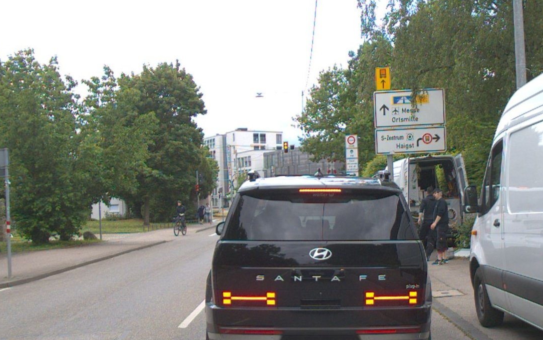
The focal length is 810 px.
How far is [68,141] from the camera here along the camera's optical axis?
32.0 meters

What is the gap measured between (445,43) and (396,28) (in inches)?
218

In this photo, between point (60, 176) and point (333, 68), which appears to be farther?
point (333, 68)

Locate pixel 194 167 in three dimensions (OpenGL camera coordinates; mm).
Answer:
(-6736, 180, -71804)

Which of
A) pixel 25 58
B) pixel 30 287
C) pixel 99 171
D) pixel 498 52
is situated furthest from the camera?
pixel 99 171

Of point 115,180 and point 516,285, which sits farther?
point 115,180

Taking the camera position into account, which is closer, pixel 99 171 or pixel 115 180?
pixel 99 171

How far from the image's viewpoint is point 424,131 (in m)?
22.7

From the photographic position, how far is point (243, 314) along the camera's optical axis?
19.8 feet

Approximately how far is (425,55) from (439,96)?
121 cm

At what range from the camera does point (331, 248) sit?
19.7 feet

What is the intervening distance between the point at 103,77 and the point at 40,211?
20.2 ft

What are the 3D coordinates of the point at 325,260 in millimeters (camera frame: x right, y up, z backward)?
(394, -633, -5913)

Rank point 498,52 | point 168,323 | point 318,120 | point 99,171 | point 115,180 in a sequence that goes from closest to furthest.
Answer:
point 168,323
point 498,52
point 99,171
point 115,180
point 318,120

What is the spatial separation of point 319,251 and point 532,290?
2.62 metres

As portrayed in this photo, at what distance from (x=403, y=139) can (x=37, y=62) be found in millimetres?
15722

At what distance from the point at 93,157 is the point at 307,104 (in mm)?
30738

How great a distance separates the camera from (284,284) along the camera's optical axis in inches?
236

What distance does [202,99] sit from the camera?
6071 centimetres

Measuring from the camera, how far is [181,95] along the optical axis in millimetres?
59888

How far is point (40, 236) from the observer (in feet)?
109

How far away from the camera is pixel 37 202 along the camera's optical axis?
106ft

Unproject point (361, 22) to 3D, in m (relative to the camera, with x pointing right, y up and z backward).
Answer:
(2.66, 4.12, -23.68)
